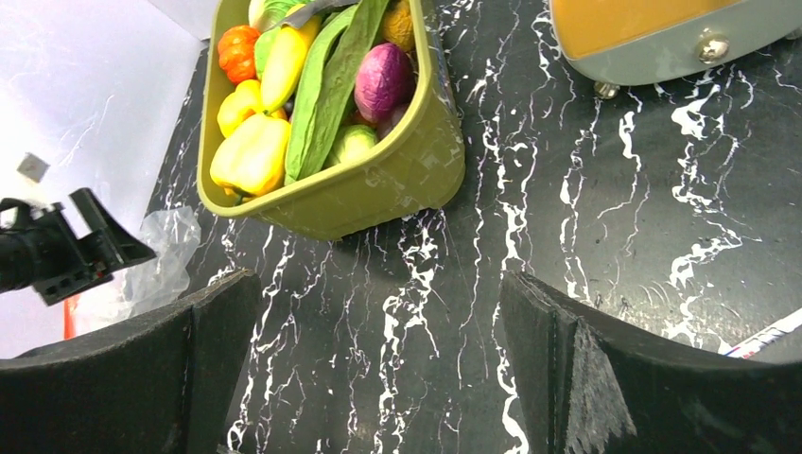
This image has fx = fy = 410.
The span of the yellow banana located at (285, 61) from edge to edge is 0.035 m.
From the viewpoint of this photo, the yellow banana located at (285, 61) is 0.409 m away.
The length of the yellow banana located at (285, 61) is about 0.090 m.
